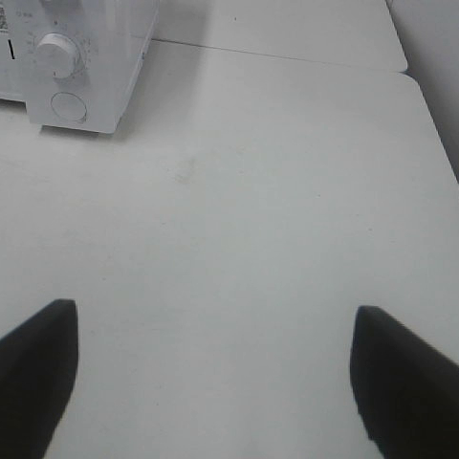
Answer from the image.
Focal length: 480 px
> Lining up with the microwave at (77, 57) — what's the left/right and up/down move for the gripper, in cm? No need to be exact.
13 centimeters to the left and 5 centimeters up should do it.
> How much more forward travel do the fingers need to be level with the microwave at (77, 57), in cm? No need to be exact.
Approximately 37 centimeters.
